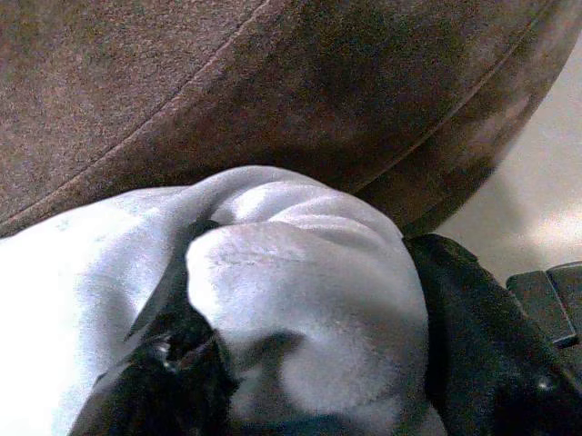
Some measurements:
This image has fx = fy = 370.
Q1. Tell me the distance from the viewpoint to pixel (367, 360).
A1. About 6.0 centimeters.

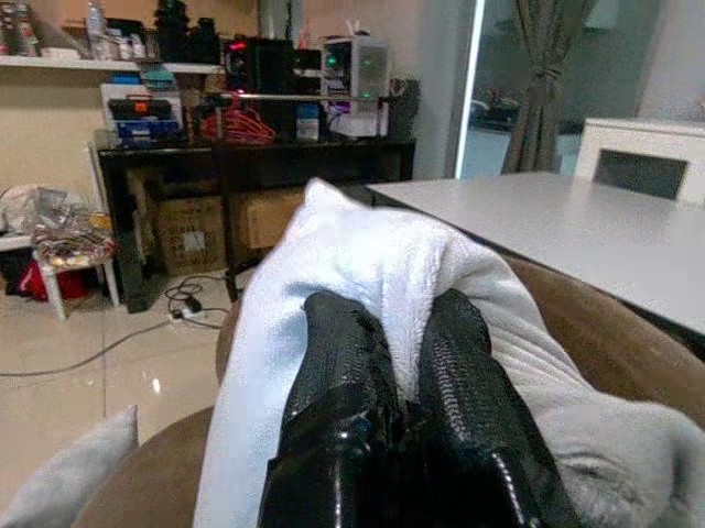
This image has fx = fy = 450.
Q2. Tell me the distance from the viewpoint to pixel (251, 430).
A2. About 10.2 centimeters.

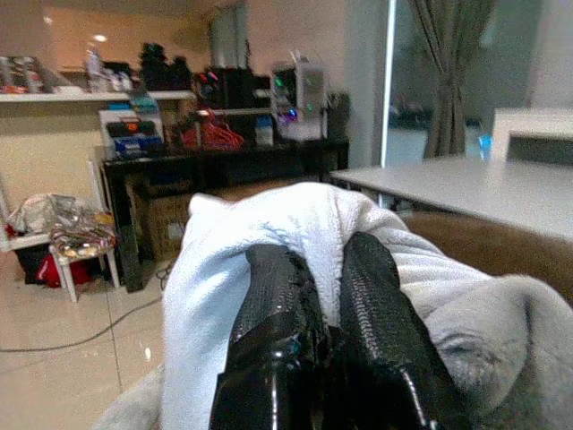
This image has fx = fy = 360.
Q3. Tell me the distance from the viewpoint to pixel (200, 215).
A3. About 13.9 centimeters.

